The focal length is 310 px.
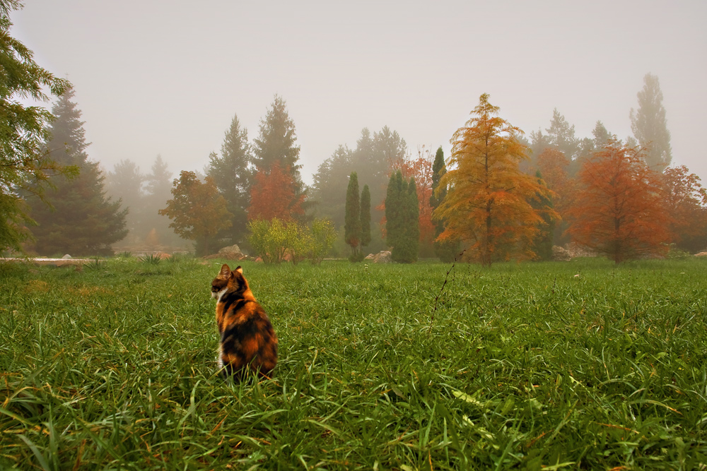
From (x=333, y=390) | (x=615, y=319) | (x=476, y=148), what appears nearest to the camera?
(x=333, y=390)

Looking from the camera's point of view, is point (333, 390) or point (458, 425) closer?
point (458, 425)

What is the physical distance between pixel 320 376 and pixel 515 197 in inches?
502

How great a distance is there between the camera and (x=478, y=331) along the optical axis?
3.13m

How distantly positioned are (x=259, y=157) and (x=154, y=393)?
1594 inches

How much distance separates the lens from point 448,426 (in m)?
1.59

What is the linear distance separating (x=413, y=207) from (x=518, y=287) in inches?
690

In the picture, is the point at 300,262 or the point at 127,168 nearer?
the point at 300,262

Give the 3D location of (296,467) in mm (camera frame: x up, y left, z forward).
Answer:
(-1006, 246, 1324)

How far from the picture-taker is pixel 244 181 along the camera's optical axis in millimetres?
37406

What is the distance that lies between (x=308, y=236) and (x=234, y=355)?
532 inches

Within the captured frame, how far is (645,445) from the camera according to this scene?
4.85 feet

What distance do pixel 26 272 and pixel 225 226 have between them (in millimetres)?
22471

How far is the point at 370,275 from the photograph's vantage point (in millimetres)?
8695

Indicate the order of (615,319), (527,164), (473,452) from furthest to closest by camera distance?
(527,164) → (615,319) → (473,452)

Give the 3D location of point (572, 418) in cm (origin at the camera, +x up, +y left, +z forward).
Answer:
(-98, -117, 164)

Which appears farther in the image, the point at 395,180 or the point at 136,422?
the point at 395,180

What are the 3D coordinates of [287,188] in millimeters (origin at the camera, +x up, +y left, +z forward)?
(4980, 6950, 32188)

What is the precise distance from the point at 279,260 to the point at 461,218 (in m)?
9.17

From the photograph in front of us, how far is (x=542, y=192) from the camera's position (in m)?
12.9

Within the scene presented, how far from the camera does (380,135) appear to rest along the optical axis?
49.2m

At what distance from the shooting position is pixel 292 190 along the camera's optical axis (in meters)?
33.3

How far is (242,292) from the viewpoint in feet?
8.10
